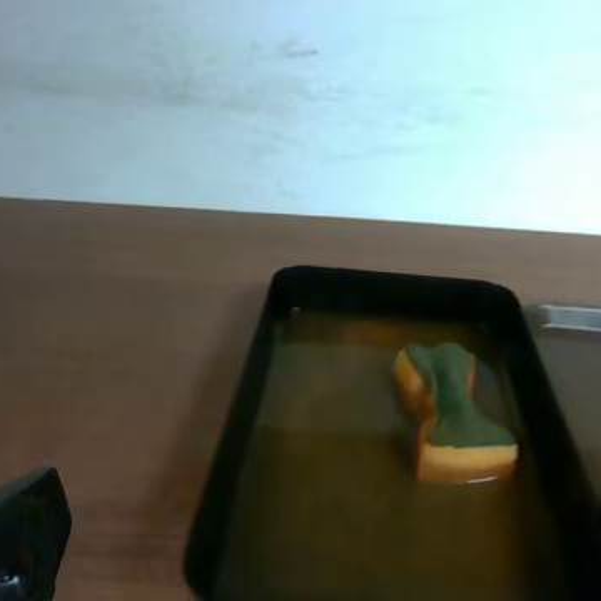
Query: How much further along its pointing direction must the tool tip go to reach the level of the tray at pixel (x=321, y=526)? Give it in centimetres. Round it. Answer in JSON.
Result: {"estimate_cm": 13}
